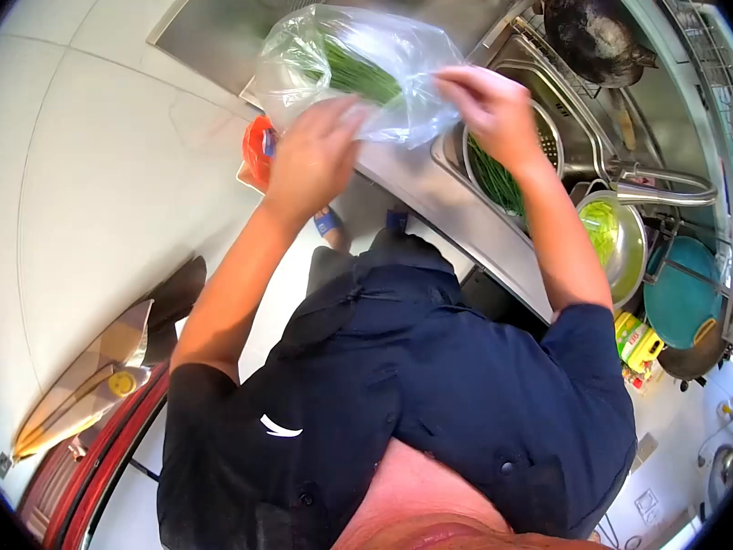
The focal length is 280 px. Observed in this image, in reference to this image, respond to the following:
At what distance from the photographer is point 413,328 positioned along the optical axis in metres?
0.279

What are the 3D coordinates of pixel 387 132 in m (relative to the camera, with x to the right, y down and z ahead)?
(0.033, -0.219, 0.395)

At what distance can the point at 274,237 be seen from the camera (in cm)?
31.1

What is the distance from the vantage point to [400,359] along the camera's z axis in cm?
24.5

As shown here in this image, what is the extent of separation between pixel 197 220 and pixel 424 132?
24.84 inches

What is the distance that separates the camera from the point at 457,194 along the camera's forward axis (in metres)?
0.522

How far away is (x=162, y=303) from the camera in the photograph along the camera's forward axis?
0.713 metres

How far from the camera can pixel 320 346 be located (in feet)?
0.922

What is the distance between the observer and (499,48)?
412 millimetres

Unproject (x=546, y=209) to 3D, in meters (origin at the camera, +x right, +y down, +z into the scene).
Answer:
(0.205, -0.071, 0.266)

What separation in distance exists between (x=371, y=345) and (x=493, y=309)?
1.308m

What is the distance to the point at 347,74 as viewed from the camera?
0.433 metres

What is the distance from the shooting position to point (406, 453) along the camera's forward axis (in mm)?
172

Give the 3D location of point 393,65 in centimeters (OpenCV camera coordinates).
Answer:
(5.2, -38.8, 41.7)
